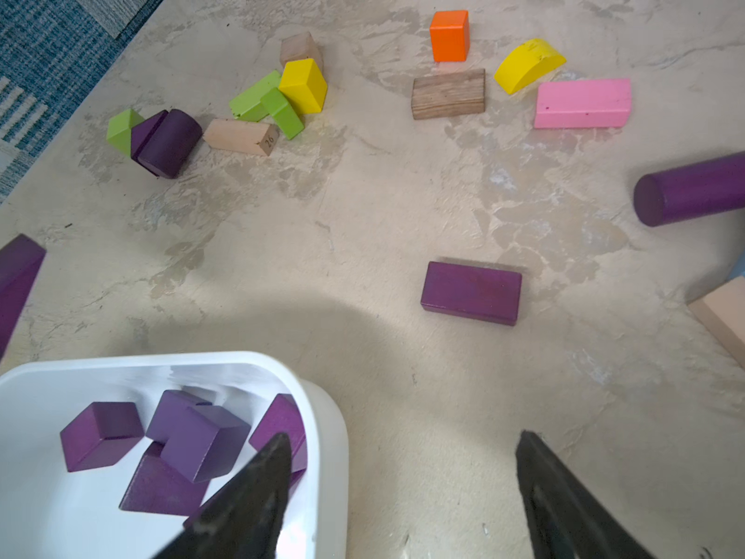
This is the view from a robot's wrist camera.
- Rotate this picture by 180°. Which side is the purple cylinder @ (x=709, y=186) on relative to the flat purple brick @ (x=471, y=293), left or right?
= left
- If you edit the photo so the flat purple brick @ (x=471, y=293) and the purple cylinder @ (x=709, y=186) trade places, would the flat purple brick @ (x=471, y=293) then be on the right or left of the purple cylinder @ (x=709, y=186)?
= right
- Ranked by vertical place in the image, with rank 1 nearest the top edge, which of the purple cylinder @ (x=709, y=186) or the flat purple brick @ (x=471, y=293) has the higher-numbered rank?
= the flat purple brick
